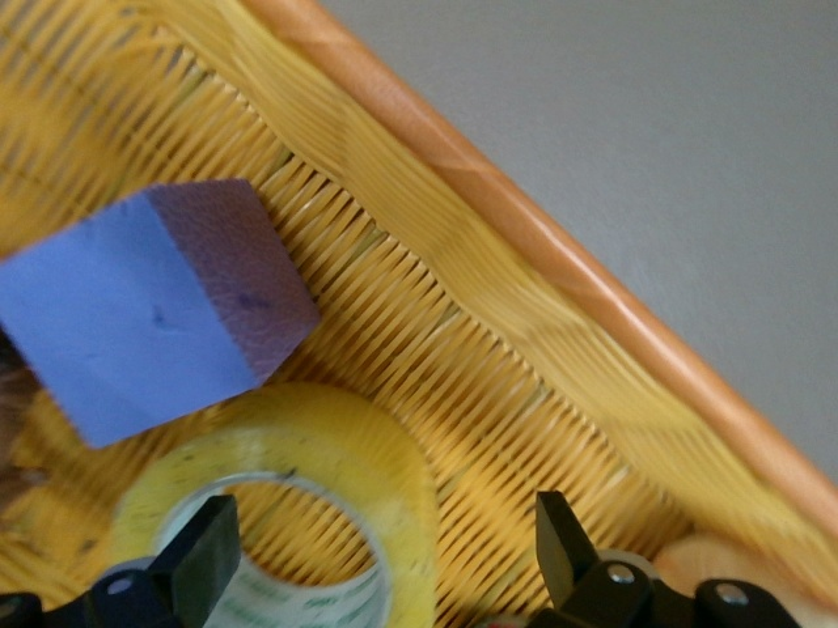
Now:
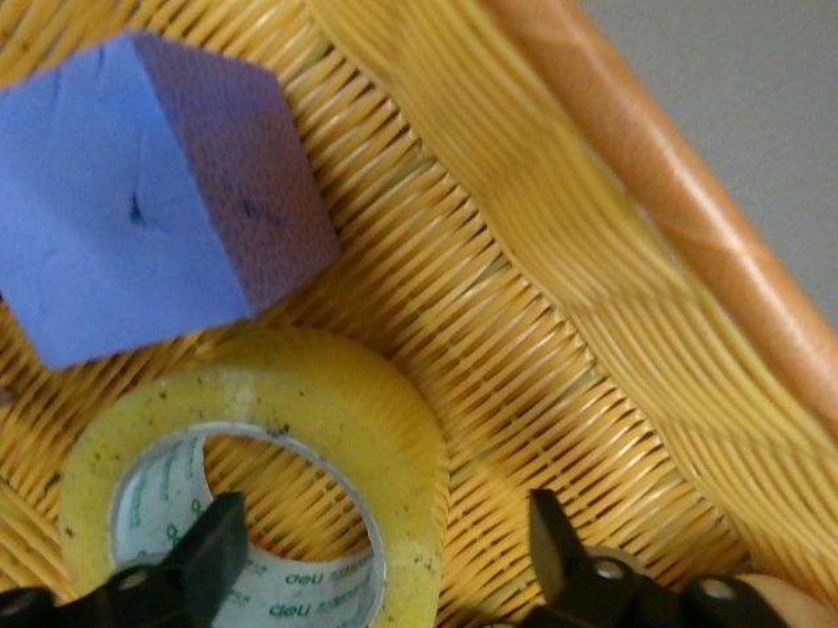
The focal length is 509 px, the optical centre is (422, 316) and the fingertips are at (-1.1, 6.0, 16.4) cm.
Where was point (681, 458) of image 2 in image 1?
[623, 450]
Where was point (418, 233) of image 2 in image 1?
[382, 293]
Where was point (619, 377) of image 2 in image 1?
[563, 390]
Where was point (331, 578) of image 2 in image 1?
[346, 598]
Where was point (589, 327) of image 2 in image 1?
[531, 354]
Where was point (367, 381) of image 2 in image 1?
[355, 422]
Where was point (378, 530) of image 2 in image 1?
[377, 546]
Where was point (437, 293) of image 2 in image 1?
[405, 340]
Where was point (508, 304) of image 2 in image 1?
[464, 341]
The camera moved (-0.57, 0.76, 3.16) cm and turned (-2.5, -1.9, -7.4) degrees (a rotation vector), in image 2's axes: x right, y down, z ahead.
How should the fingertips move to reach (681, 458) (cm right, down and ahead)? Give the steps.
Same point in image 1: (623, 450)
Lens distortion: small
With the camera's turn undone = (623, 450) rotated by (2.5, 1.9, 7.4) degrees = (623, 454)
Shift in x = 623 - 681 = -58 px
Pixels from centre = 623 - 422 = 201 px
Depth = (focal length · move right - pixels from centre · move ahead) / shift = (509 · (-0.57) - 201 · 3.16) / (-58) = (-290.13 - 635.16) / (-58) = -925.29 / (-58) = 16.0 cm
Right of the camera = (x - centre x) · depth / focal length = (681 - 422) · 16.0 / 509 = 8.1 cm
Down from the camera = (y - centre y) · depth / focal length = (458 - 316) · 16.0 / 509 = 4.5 cm
Offset = (right, down, depth) - fingertips = (8.1, 4.5, 16.0) - (-1.1, 6.0, 16.4) = (9.2, -1.5, -0.4) cm
Between the fingers? no
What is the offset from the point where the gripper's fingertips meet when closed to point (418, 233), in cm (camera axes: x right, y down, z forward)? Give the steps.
Same point in image 1: (382, 293)
Lens distortion: small
With the camera's turn undone = (382, 293) rotated by (2.5, 1.9, 7.4) degrees = (404, 267)
Shift in y = 267 - 233 = 34 px
Pixels from centre = 267 - 316 = -49 px
Depth = (focal length · move down - pixels from centre · move ahead) / shift = (509 · 0.76 - (-49) · 3.16) / 34 = (386.84 - (-154.84)) / 34 = 541.68 / 34 = 15.9 cm
Right of the camera = (x - centre x) · depth / focal length = (418 - 422) · 15.9 / 509 = -0.1 cm
Down from the camera = (y - centre y) · depth / focal length = (233 - 316) · 15.9 / 509 = -2.6 cm
Offset = (right, down, depth) - fingertips = (-0.1, -2.6, 15.9) - (-1.1, 6.0, 16.4) = (1.0, -8.6, -0.5) cm
Between the fingers? no
